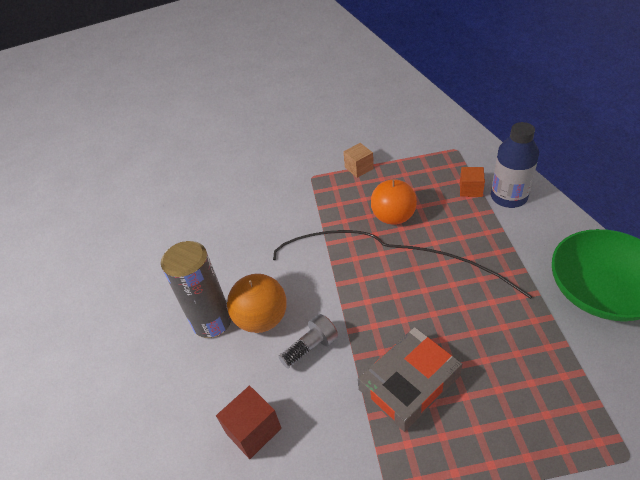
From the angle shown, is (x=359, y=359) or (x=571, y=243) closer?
(x=359, y=359)

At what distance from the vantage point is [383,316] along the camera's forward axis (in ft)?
2.242

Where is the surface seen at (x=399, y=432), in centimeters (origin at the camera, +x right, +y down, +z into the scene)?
(8.6, 20.8, 58.1)

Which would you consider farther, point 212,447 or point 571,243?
point 571,243

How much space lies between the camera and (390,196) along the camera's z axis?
74.8 centimetres

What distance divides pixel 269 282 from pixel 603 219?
4.805 feet

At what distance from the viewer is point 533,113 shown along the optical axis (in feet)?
7.074

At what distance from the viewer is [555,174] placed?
1.906m

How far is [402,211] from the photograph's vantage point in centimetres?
75.0

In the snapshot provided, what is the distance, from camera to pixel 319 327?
0.639m

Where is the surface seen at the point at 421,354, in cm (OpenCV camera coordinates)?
(11.5, 13.0, 61.0)

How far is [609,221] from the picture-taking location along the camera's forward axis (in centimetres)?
173.3

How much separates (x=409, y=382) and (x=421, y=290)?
0.151 metres

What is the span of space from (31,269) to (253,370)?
401mm

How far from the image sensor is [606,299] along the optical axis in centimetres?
66.2

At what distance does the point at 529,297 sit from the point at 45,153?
0.877 m

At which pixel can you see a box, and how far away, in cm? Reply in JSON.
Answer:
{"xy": [409, 378], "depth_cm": 59.2}

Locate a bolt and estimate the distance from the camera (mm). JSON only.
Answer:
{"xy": [310, 340], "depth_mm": 640}
